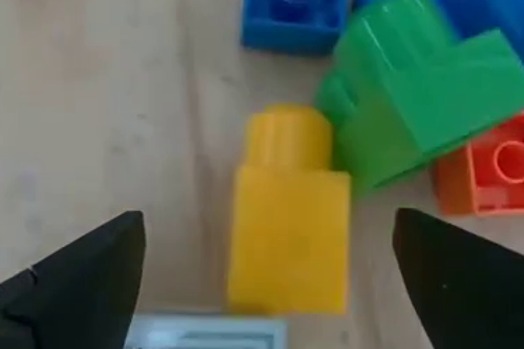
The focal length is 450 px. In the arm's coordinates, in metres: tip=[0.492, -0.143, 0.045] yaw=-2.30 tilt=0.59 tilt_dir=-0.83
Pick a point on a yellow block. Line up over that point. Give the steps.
Yellow block: at (291, 226)
Where the gripper would land: (257, 227)
Gap right in the image: about 0.009 m
Gap up in the image: about 0.000 m
Image right, in the arm's axes = (cos(yaw), sin(yaw)) = (cos(-2.30), sin(-2.30)) = (-0.666, -0.746)
Image up, in the arm's axes = (-sin(yaw), cos(yaw)) = (0.746, -0.666)
Move = gap right * image right + gap up * image up = 0.009 * (-0.666, -0.746) + 0.000 * (0.746, -0.666) = (-0.006, -0.007) m
Target = tip + move = (0.492, -0.143) + (-0.006, -0.007) = (0.486, -0.150) m
Distance to move = sqrt((-0.006)^2 + (-0.007)^2) = 0.009 m
Already lined up (within 0.02 m)? 0.009 < 0.02, so yes
